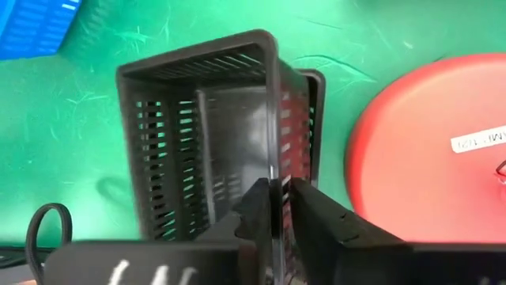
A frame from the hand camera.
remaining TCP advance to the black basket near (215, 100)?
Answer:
8.5cm
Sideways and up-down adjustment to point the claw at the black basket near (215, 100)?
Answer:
left 3.8cm; up 2.1cm
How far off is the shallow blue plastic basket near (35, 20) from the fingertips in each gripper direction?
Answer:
left 17.1cm; up 7.5cm; forward 11.0cm
